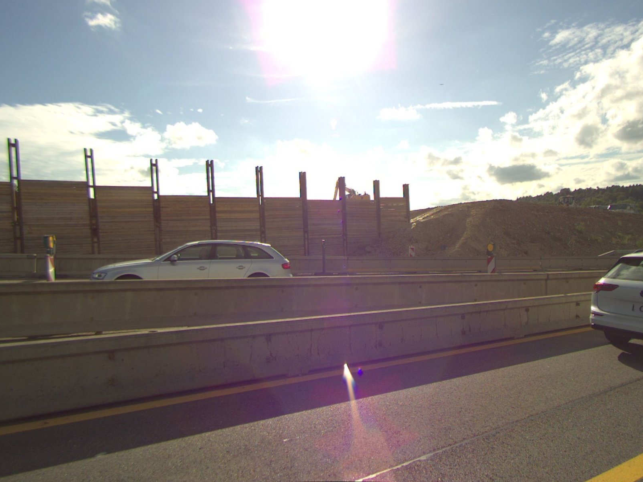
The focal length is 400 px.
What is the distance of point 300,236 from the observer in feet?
89.2

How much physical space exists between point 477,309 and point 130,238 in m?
20.8

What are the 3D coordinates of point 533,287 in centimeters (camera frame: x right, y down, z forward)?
(524, 110, 950)

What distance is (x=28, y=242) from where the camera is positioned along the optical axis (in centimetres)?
2011

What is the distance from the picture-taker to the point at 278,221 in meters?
26.4

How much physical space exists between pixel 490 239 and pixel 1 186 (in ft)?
93.7

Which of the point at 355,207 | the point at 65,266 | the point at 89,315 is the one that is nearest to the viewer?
the point at 89,315

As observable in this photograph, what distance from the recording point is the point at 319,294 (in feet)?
24.8

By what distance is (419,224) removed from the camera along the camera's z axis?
2721 centimetres

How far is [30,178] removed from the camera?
794 inches

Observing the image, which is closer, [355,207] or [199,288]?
[199,288]

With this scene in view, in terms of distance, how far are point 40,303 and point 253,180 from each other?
795 inches

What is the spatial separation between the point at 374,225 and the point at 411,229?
4.02 metres

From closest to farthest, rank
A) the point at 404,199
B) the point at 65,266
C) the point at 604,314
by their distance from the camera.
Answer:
the point at 604,314 < the point at 65,266 < the point at 404,199

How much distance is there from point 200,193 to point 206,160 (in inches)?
76.5

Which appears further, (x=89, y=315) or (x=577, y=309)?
(x=89, y=315)

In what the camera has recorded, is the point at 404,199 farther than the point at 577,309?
Yes

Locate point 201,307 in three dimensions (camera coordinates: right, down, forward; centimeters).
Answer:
(-204, 109, 687)

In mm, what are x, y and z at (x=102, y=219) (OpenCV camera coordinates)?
(-11569, -1093, 21633)

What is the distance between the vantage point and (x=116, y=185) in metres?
21.9

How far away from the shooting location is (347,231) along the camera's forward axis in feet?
95.4

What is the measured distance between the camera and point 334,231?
28.5 meters

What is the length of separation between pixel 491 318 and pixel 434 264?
1417cm
